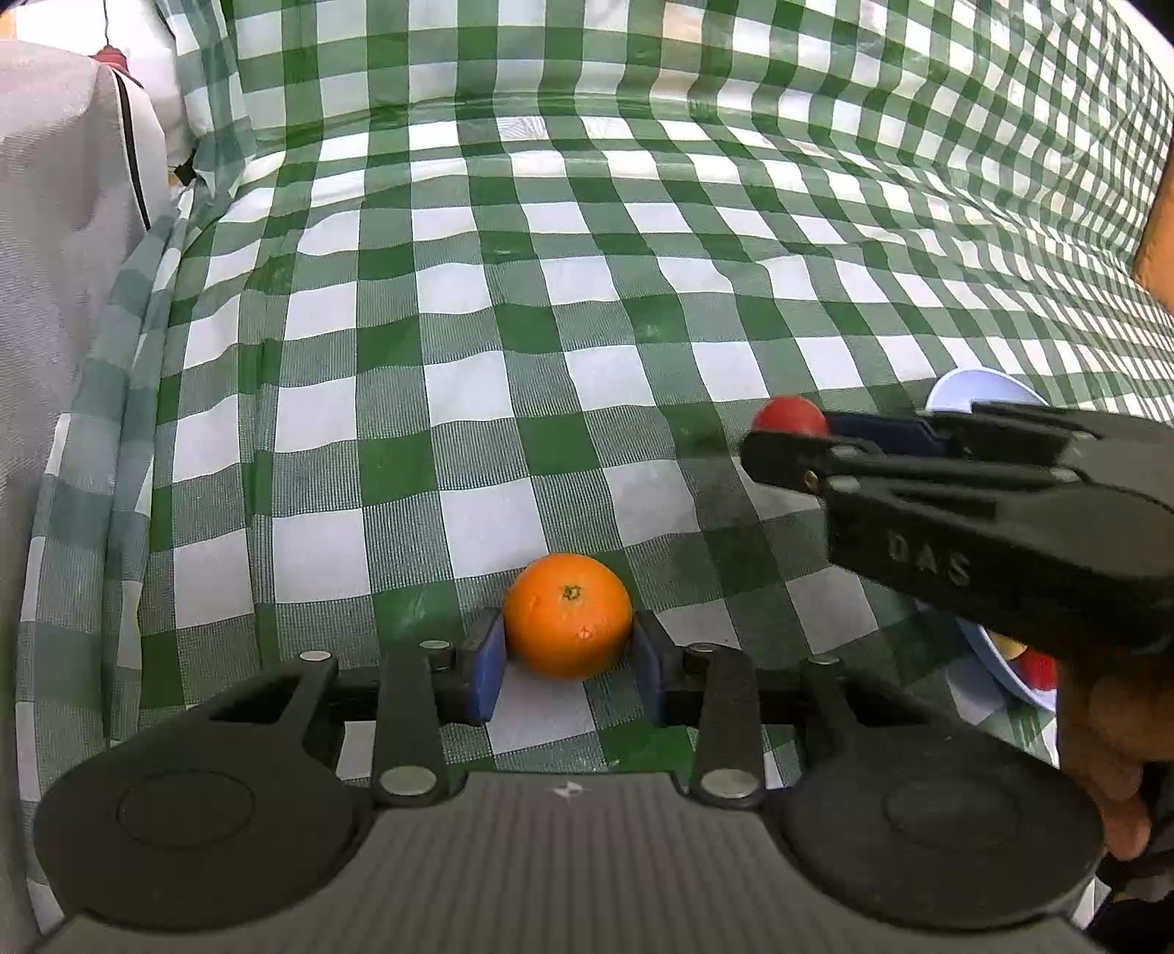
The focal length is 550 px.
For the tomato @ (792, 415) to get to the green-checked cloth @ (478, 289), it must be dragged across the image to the left.
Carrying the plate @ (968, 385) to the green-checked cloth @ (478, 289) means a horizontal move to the left in the frame.
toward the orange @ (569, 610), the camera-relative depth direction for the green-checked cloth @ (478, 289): closer
